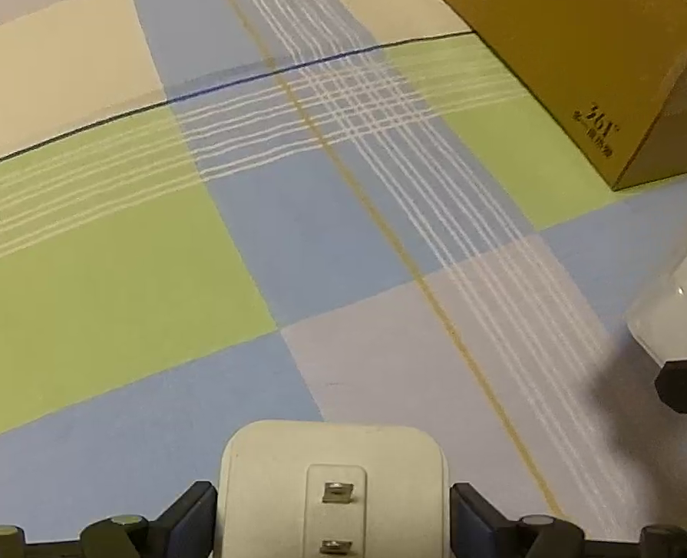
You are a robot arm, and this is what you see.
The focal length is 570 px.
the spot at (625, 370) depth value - 25 cm.
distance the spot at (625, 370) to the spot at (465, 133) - 16 cm.
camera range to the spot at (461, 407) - 23 cm.
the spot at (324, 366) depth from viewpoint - 24 cm.
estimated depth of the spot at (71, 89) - 33 cm.
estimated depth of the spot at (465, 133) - 33 cm.
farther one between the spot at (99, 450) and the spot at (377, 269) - The spot at (377, 269).
